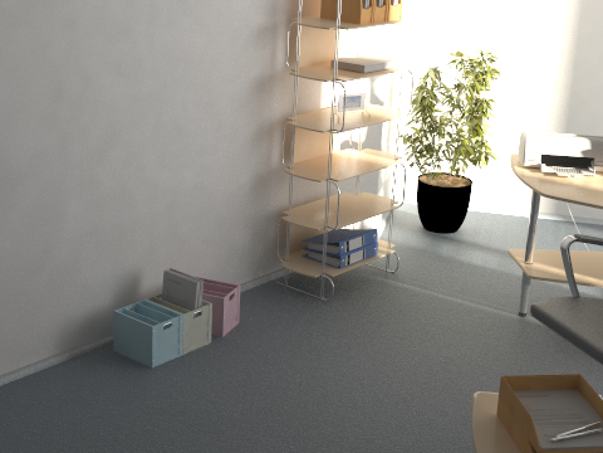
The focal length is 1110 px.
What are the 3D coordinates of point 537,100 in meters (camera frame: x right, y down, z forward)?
(1.48, -0.79, 6.96)

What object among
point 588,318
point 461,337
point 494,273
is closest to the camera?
point 588,318

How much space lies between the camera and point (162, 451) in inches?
164

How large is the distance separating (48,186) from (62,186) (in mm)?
73

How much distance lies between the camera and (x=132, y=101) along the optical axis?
15.8 ft

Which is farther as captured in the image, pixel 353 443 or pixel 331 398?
pixel 331 398

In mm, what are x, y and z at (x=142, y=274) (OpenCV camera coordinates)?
(-732, 222, 5142)

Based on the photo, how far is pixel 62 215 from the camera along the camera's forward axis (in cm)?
467

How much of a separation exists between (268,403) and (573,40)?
11.2 feet

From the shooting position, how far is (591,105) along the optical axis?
22.6ft

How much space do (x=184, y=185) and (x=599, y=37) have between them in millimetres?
2989

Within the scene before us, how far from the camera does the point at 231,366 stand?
488 centimetres

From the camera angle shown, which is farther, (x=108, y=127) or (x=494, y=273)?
(x=494, y=273)

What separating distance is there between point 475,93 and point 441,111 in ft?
0.80

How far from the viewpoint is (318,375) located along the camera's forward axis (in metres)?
4.84

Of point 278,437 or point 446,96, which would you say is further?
point 446,96

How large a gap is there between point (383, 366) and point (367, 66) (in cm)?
151

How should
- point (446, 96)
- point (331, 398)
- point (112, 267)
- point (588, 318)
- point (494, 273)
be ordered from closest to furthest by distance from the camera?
point (588, 318) < point (331, 398) < point (112, 267) < point (494, 273) < point (446, 96)

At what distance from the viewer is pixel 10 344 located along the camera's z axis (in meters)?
4.63

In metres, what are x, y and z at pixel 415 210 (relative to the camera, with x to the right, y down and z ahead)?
(0.73, -0.10, 7.17)

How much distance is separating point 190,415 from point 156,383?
0.32m

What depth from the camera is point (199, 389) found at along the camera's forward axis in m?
4.66

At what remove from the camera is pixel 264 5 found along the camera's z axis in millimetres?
5349
